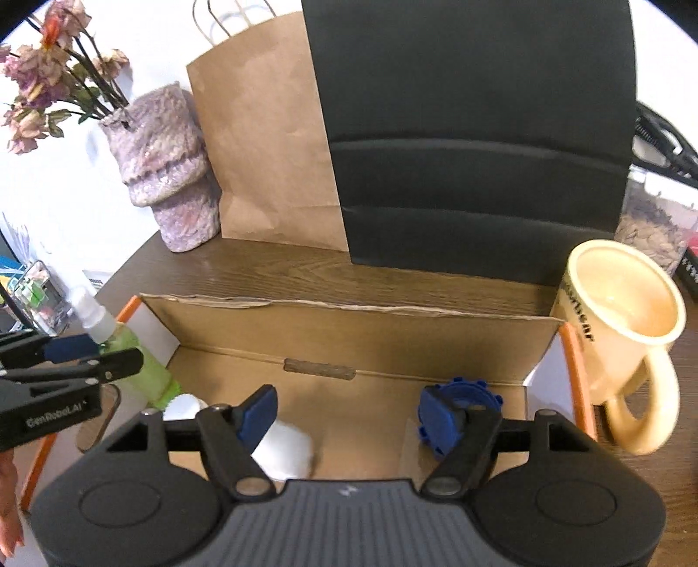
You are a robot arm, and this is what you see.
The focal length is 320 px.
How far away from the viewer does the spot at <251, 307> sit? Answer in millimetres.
220 millimeters
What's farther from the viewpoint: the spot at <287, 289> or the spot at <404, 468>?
The spot at <287, 289>
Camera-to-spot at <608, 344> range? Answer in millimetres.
142 millimeters
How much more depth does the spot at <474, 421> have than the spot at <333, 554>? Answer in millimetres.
46 millimeters
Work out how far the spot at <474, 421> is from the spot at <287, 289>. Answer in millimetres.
268 millimeters
